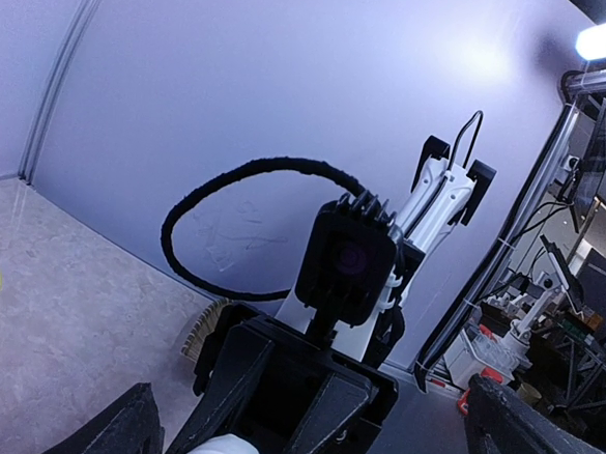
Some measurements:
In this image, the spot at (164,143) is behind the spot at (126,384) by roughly 30.3 cm.
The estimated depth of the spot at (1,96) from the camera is 51.6 cm.
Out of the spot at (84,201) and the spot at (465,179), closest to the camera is the spot at (465,179).
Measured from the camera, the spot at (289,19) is 61.3 cm away.
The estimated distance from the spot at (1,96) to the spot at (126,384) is 60.0 cm.
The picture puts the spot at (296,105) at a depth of 65.2 cm.
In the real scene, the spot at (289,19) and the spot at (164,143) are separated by 34.4 cm, point to point.
